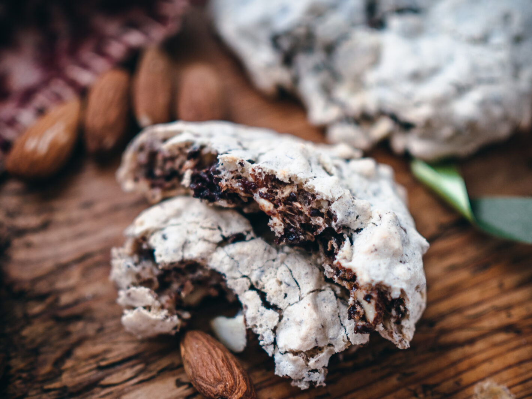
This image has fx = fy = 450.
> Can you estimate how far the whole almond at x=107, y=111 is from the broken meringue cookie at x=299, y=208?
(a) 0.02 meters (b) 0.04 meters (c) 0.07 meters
c
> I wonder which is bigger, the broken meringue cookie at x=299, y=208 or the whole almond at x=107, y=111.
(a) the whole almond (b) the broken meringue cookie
b
